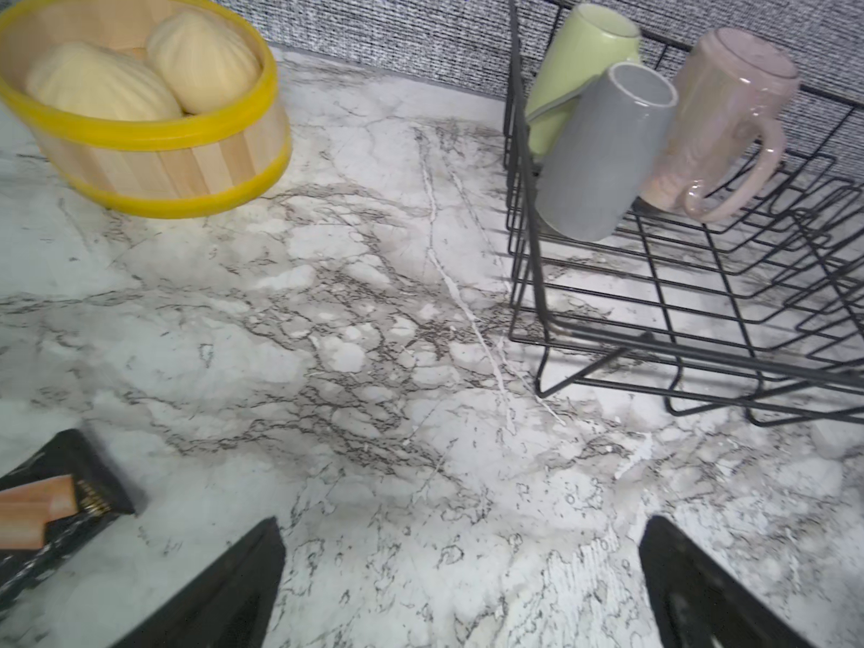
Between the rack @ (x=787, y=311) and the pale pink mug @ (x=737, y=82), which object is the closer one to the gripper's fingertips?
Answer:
the pale pink mug
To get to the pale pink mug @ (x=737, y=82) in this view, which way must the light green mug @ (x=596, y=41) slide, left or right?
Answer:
right
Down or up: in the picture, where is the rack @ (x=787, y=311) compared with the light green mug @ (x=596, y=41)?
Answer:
down
